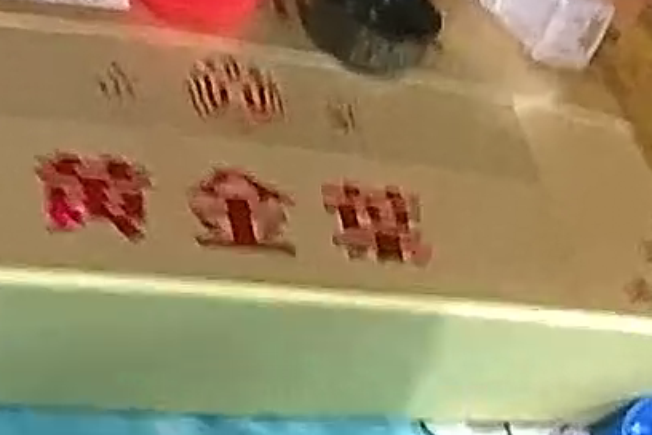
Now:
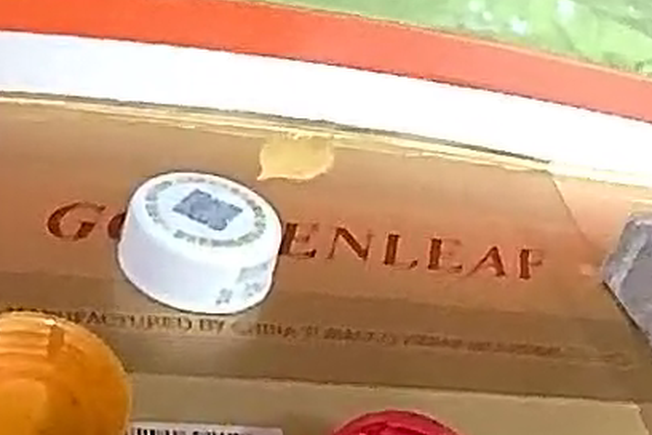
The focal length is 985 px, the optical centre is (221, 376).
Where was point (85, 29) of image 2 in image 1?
out of view
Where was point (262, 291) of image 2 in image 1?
out of view
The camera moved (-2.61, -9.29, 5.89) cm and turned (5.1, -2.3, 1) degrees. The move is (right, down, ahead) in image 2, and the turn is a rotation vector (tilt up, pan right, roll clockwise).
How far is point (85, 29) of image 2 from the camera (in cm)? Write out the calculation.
Same point in image 1: out of view, so can't triangulate
Estimated depth ≈ 20.7 cm
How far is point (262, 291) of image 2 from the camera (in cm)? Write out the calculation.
Same point in image 1: out of view, so can't triangulate
Estimated depth ≈ 18.8 cm
